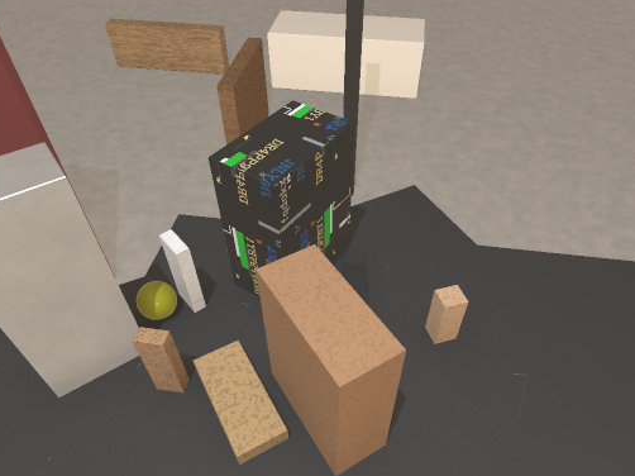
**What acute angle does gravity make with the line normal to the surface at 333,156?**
90 degrees

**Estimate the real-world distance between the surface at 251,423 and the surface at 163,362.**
0.091 m

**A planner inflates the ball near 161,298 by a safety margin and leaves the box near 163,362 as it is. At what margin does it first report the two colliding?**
0.059 m

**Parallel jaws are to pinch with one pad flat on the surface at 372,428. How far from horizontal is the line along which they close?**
0 degrees

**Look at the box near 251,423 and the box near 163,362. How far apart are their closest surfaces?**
0.009 m

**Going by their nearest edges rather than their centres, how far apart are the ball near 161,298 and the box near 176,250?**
0.007 m

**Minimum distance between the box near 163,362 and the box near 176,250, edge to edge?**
0.077 m

